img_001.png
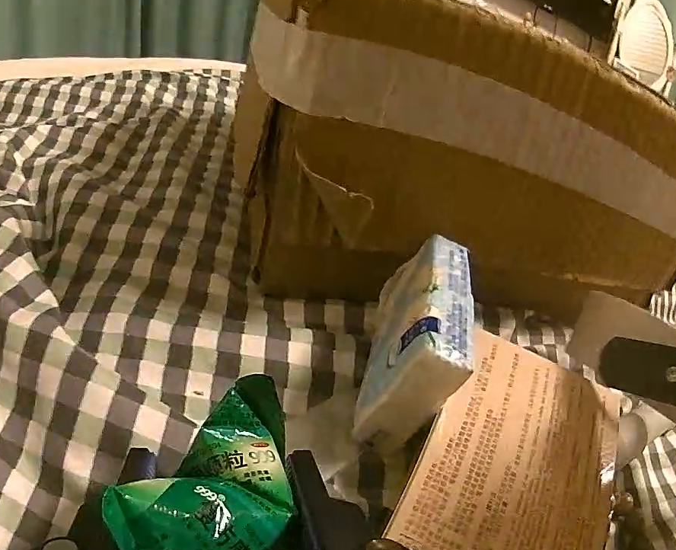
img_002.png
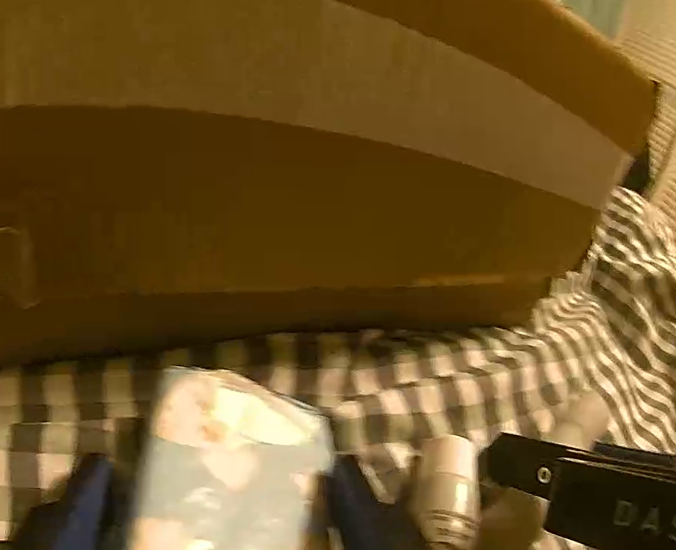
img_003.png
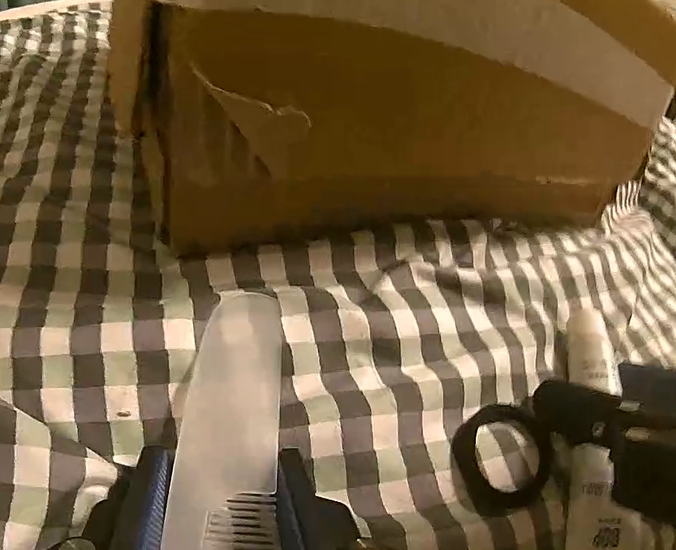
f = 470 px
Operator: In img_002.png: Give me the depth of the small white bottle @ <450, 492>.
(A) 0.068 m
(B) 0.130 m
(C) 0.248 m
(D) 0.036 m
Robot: (B) 0.130 m
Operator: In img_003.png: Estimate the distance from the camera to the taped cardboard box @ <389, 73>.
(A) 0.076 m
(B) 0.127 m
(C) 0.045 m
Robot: (B) 0.127 m
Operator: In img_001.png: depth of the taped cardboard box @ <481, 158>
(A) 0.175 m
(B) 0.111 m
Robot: (A) 0.175 m
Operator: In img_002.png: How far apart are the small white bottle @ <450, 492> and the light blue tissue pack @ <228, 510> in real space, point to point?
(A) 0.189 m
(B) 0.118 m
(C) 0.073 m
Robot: (C) 0.073 m
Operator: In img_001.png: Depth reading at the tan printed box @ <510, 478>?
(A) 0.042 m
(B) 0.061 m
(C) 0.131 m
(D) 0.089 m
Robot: (C) 0.131 m
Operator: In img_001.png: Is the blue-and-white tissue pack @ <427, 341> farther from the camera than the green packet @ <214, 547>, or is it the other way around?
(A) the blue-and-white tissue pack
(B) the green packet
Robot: (A) the blue-and-white tissue pack
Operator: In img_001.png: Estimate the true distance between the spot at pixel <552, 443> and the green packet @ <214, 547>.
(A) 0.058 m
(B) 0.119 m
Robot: (B) 0.119 m
